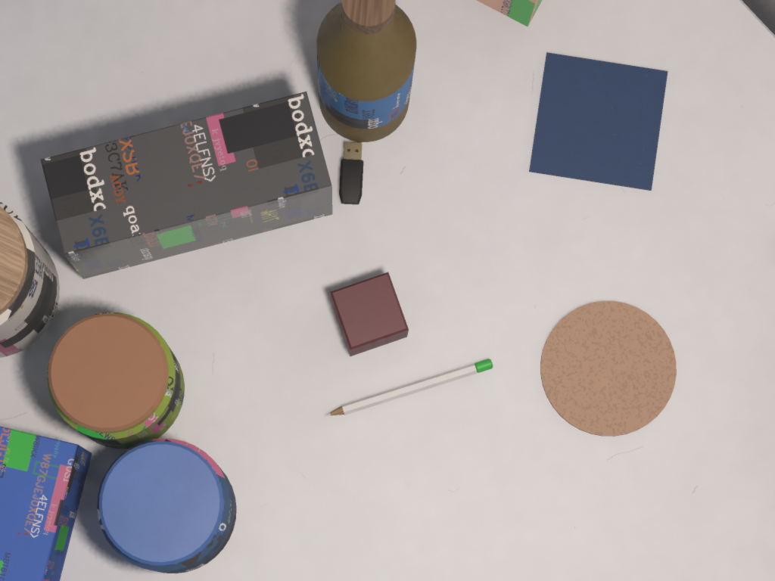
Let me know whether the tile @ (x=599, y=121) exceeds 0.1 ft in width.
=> yes
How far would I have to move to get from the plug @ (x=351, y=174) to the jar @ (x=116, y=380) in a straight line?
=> about 0.7 ft
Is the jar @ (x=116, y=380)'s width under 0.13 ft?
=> no
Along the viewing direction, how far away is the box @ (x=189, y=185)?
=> about 4.3 ft
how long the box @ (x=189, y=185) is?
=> about 0.5 ft
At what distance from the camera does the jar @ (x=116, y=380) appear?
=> about 4.2 ft
